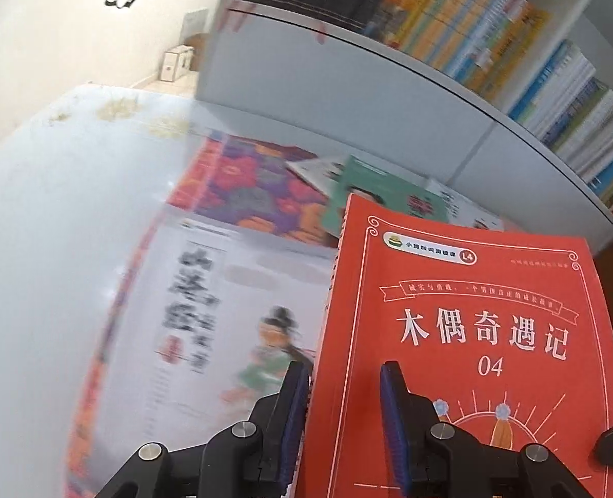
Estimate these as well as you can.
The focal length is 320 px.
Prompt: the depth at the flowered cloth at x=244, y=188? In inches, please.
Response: Roughly 13.1 inches.

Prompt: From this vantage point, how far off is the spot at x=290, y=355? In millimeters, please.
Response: Roughly 197 millimeters.

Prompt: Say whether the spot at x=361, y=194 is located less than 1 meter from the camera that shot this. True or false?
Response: True.

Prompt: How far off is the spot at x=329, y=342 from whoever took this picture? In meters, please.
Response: Roughly 0.121 meters.

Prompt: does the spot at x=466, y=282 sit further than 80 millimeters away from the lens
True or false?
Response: True.

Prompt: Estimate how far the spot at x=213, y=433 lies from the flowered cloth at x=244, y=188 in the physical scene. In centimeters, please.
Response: Roughly 24.6 centimeters.

